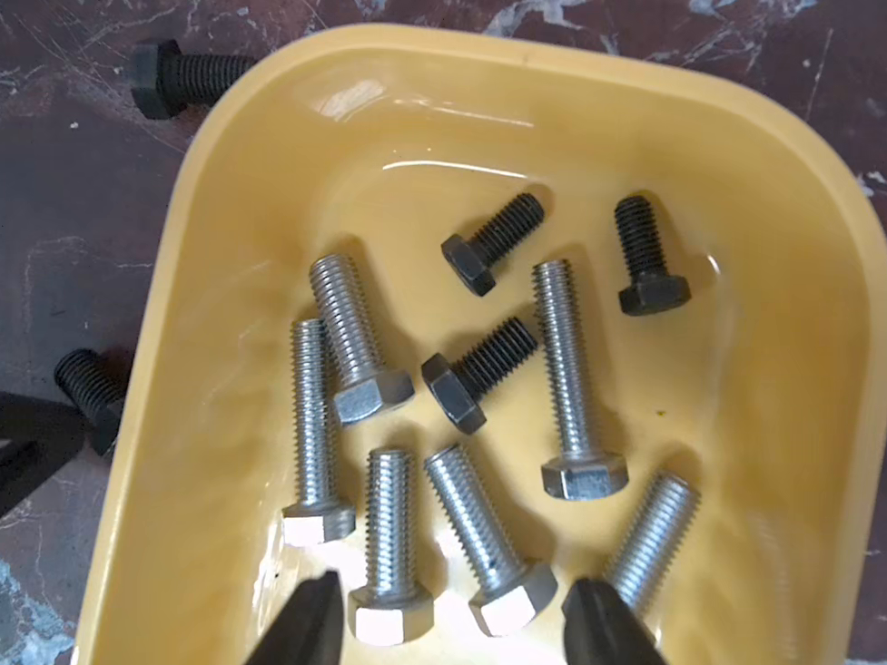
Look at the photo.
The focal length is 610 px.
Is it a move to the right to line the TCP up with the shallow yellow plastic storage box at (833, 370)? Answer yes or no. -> Yes
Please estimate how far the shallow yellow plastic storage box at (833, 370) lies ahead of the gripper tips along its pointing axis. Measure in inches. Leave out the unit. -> 1.8
